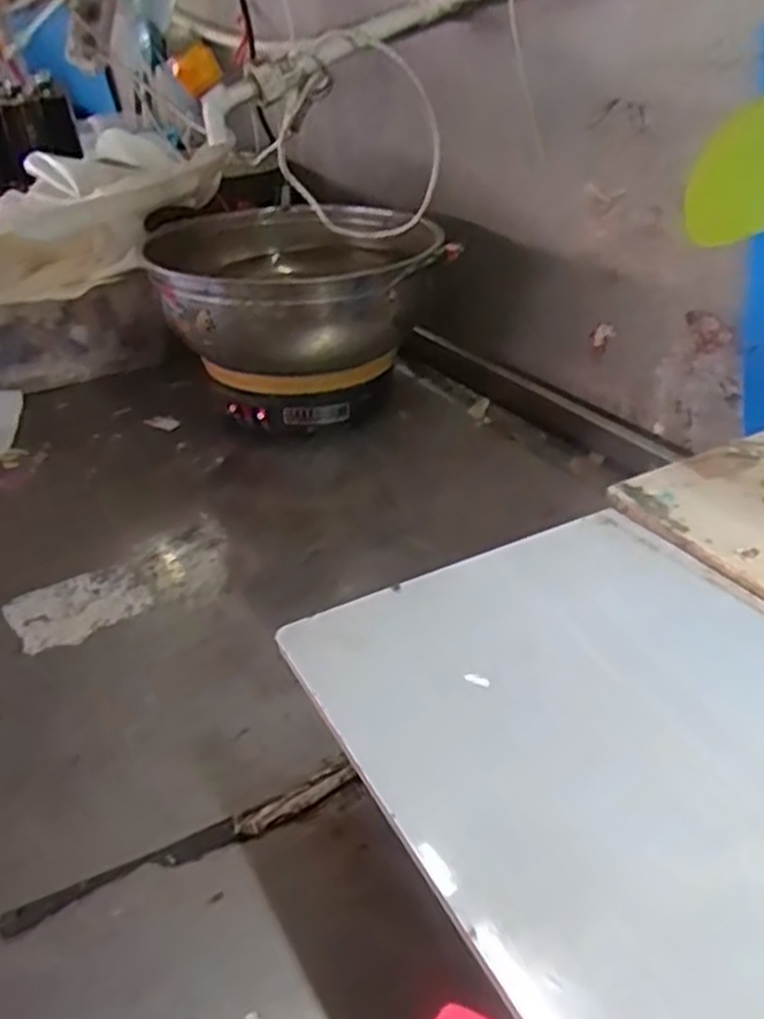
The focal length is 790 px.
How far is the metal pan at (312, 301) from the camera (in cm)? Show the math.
Endpoints: (143, 261), (445, 247)
Actual span: about 34.2 cm
Span in pixels = sqrt((445 - 143)^2 + (261 - 247)^2) = 302 px
Distance = focal length * actual span / span in pixels = 790 * 34.2 / 302 = 89.5 cm
